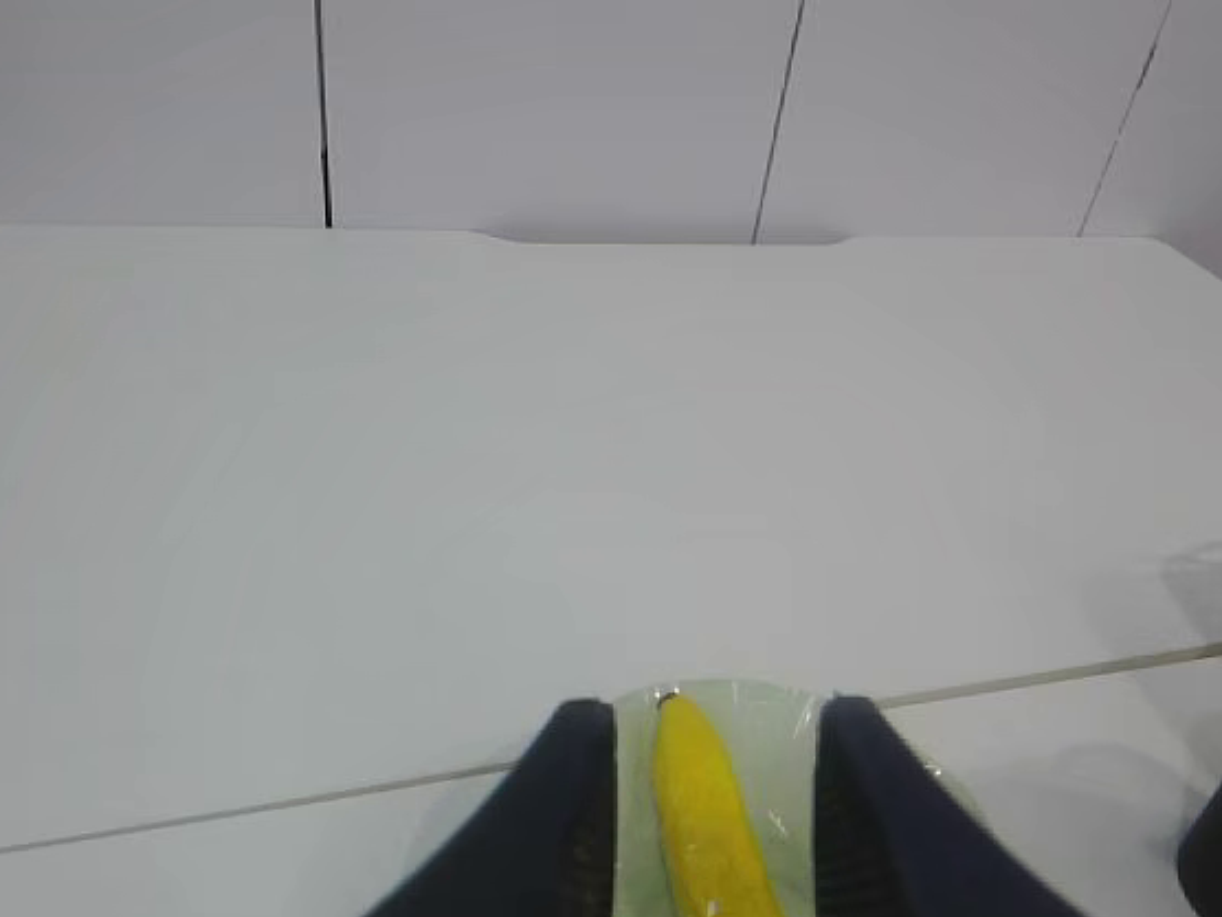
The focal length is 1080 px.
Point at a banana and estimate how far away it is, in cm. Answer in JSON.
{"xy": [730, 902], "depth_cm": 43.2}
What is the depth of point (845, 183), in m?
1.079
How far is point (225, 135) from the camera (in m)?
0.871
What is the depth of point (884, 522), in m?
0.727
